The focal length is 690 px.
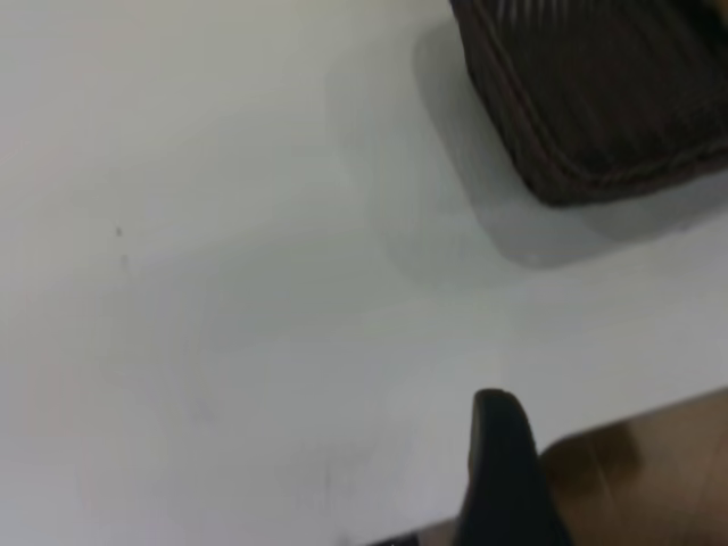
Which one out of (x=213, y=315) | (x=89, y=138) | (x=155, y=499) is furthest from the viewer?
(x=89, y=138)

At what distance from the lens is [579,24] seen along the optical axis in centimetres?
50.3

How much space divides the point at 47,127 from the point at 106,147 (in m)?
0.04

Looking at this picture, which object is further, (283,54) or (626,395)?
(283,54)

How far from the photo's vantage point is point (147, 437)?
1.365ft

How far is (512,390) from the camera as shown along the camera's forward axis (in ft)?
1.40

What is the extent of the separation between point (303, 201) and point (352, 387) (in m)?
0.13

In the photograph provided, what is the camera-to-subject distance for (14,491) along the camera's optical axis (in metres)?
0.41

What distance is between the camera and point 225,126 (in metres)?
0.49

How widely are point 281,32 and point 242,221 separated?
156 mm

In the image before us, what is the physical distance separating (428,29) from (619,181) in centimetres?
22.1

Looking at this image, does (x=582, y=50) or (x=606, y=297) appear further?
(x=582, y=50)

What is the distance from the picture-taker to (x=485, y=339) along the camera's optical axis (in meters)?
0.44

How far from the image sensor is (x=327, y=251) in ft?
1.50

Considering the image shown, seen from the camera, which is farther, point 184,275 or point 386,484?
point 184,275

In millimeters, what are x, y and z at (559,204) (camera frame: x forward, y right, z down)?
(456, 122, -51)

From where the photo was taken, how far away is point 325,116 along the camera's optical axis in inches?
19.50

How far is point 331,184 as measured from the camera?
18.75 inches

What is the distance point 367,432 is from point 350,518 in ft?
0.16

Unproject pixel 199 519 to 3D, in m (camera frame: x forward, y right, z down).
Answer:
(0.399, -0.098, 0.136)

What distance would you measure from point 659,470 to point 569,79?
26.6 cm

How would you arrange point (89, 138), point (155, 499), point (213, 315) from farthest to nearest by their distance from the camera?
point (89, 138) > point (213, 315) > point (155, 499)

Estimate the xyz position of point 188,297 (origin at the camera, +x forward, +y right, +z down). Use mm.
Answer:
(447, -117, 10)
